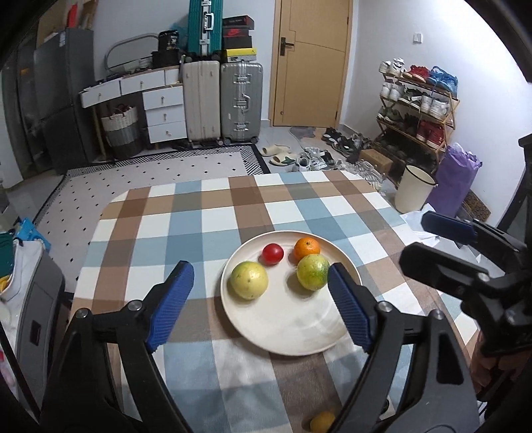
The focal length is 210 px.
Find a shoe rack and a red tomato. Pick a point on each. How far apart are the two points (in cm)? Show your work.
Shoe rack: at (419, 107), depth ≈ 116.3 cm
Red tomato: at (273, 254), depth ≈ 35.2 cm
Gap in the image plane ≈ 160.5 cm
Depth gap = 116.3 - 35.2 = 81.1 cm
Straight-line distance = √(gap in the image plane² + depth gap²) = √(160.5² + 81.1²) = 179.8 cm
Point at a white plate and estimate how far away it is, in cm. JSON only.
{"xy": [293, 330], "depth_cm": 26.9}
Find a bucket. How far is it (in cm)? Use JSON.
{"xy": [414, 193], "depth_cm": 122.6}
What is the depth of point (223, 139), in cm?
214.5
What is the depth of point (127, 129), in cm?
170.2
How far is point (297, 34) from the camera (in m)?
2.014
